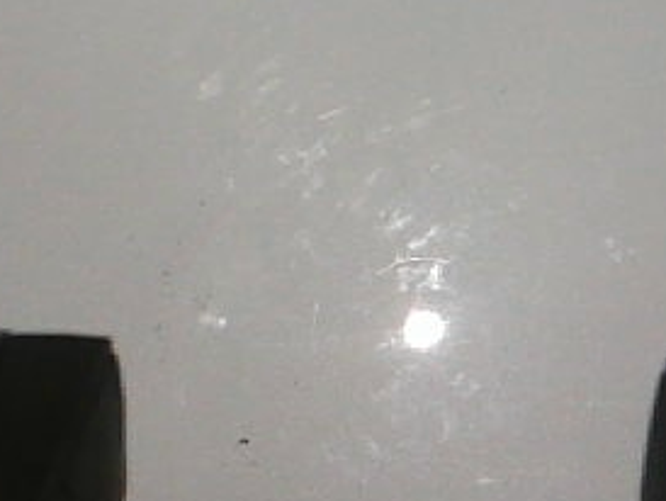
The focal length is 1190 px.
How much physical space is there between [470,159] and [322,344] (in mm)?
82

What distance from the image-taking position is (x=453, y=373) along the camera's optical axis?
0.359 metres

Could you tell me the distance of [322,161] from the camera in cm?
41.5

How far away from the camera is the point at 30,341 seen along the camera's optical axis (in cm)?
11.1

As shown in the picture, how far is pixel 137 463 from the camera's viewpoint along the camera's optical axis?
368 millimetres

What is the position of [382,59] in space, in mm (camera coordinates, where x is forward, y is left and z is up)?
(435, -18, 70)

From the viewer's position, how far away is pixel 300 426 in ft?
1.186

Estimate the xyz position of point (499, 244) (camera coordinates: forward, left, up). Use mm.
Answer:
(380, -53, 2)

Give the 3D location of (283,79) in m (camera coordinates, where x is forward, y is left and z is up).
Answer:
(0.441, 0.019, 0.064)

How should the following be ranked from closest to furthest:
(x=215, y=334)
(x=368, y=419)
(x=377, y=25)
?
(x=368, y=419) → (x=215, y=334) → (x=377, y=25)

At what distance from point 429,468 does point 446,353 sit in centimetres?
3.6

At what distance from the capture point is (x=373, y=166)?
0.408m

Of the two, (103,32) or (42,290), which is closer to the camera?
(42,290)

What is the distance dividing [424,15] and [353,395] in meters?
0.156

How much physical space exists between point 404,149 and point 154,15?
0.132 meters

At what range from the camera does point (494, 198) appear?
1.279ft

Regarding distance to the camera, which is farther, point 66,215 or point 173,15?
point 173,15

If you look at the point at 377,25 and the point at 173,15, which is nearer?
the point at 377,25

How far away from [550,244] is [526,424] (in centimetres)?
6.1

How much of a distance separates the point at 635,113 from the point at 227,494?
0.593 ft

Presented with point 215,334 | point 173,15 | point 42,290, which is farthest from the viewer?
point 173,15

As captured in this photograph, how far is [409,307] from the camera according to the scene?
1.230 ft

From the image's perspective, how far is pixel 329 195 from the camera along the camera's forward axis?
0.406 metres
